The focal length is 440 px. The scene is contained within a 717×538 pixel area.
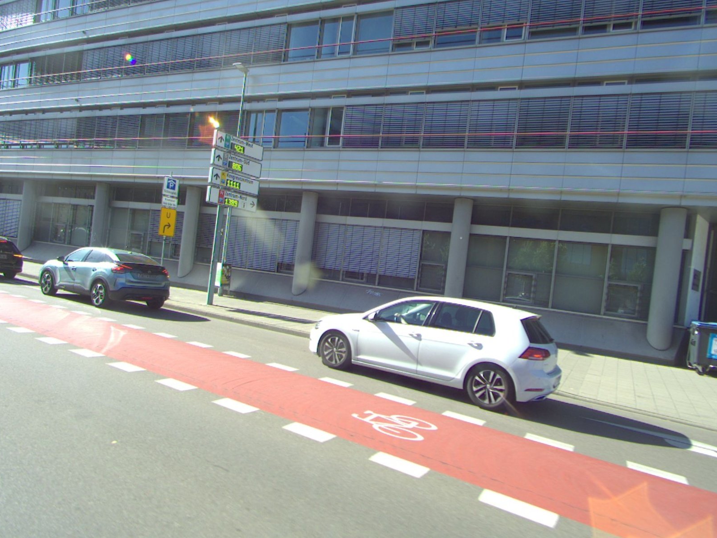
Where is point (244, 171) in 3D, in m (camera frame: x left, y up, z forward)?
(3.71, 3.04, 14.54)

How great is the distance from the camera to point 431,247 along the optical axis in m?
16.2

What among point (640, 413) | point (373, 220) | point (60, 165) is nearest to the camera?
point (640, 413)

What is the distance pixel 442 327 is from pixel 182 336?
5.43m

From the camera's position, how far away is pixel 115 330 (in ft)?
28.2

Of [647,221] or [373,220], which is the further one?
[373,220]

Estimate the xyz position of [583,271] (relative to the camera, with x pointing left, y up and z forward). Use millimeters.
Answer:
(-7213, -69, 14150)

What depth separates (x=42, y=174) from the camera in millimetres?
23056

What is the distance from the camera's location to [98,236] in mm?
21996

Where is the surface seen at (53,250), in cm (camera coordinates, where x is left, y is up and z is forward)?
(1640, 96, 2383)

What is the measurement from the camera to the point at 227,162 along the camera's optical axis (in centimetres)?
1402

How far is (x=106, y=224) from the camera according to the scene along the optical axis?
22574 mm

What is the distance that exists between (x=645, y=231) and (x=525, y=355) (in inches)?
401

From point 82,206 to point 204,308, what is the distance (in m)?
14.7

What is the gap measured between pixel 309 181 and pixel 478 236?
6.44 m

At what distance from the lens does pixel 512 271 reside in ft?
48.7

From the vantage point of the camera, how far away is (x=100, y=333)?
800 centimetres

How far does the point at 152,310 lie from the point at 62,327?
14.6ft

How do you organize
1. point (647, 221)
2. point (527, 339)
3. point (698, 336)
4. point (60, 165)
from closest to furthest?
point (527, 339) → point (698, 336) → point (647, 221) → point (60, 165)

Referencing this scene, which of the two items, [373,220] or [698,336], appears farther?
[373,220]

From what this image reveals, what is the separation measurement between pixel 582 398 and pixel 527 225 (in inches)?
319

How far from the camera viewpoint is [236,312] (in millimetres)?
13387

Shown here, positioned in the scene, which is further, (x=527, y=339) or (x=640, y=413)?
(x=640, y=413)
